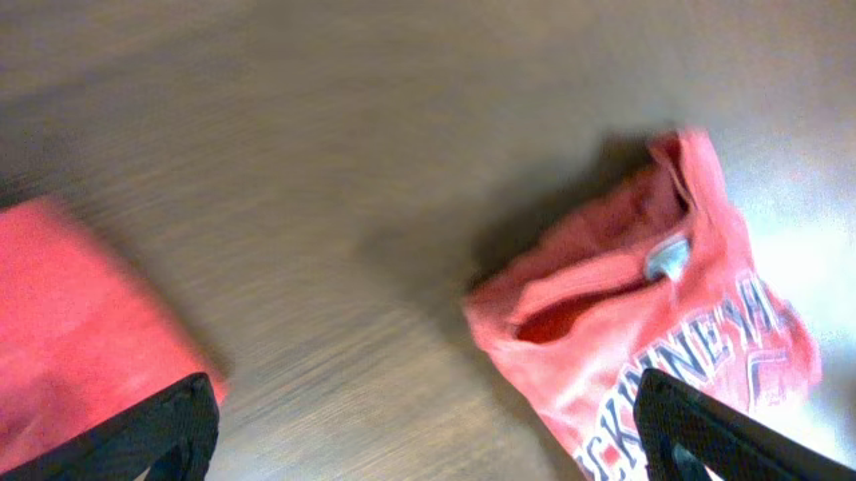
sideways offset of the cloth at <634, 294> from fingertips - Right: 12 centimeters.
fingertip plane to the cloth at <634, 294> - 15 centimeters.
